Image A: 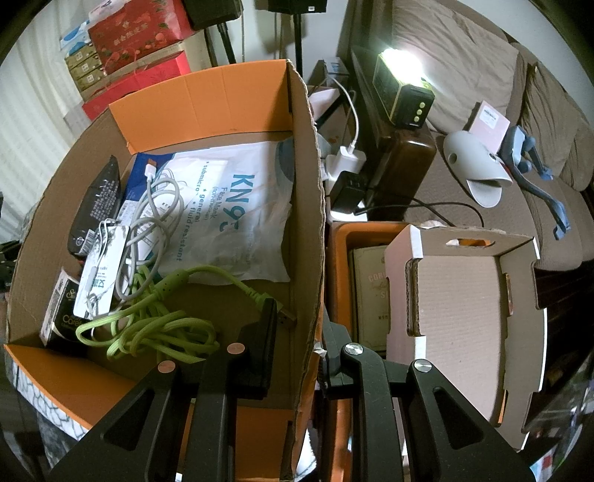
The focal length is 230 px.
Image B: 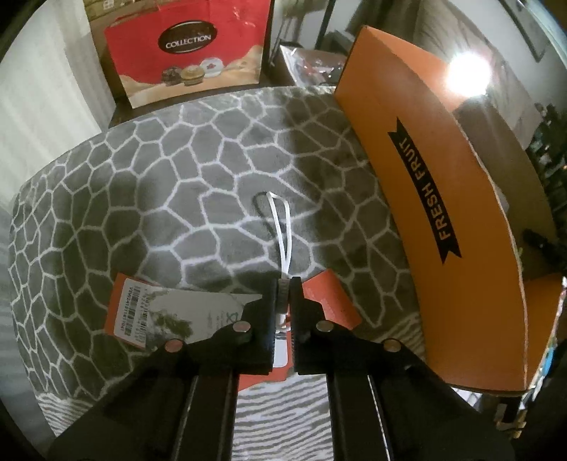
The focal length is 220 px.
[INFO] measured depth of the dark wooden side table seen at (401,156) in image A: 12 inches
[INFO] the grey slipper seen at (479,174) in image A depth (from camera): 15 inches
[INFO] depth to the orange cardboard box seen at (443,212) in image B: 4 inches
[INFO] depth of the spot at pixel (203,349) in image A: 5 inches
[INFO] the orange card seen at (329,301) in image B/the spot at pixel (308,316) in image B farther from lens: the orange card seen at (329,301) in image B
